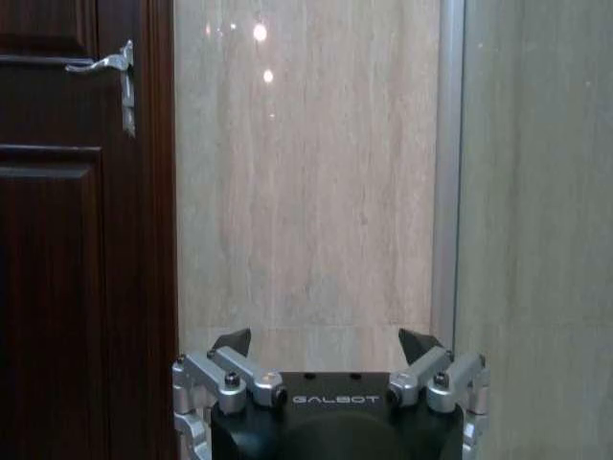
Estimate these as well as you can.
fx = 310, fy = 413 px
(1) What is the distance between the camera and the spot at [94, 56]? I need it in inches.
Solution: 25.2 in.
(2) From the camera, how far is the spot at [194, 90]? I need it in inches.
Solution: 22.4 in.
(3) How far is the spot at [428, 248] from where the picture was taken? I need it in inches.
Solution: 24.4 in.
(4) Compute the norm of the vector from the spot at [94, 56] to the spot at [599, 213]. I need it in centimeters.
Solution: 108.4 cm.
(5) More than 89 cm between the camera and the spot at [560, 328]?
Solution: No.
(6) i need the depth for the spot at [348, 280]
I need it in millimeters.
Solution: 610 mm.
